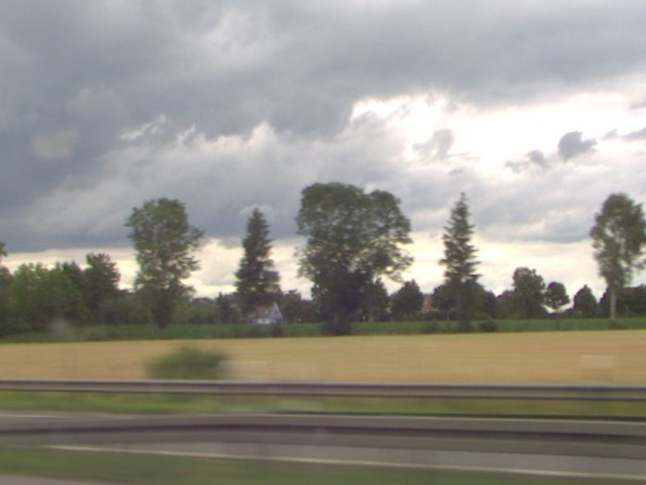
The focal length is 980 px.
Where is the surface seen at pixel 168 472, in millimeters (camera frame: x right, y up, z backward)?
(-1720, -2441, -10598)

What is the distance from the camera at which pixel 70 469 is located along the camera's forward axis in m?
11.0

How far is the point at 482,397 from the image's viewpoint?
771 inches

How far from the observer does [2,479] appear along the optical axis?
1081 centimetres

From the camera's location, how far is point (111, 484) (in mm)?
10387

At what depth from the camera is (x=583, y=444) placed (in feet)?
28.2

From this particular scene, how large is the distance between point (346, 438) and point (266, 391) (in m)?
11.7

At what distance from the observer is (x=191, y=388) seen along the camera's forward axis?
867 inches

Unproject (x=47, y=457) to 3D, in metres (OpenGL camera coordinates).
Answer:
(-3.39, -2.53, -11.70)

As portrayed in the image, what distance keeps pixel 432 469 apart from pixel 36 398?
61.0 ft

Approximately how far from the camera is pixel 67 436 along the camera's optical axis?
38.1 ft

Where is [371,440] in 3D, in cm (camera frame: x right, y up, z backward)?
(48, -190, -965)

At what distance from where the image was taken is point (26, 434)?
39.5 feet

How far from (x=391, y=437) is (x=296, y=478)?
4.15 feet

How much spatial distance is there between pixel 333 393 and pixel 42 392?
10.4 m

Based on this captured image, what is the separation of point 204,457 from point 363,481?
332cm

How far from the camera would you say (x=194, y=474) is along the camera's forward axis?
10438 millimetres
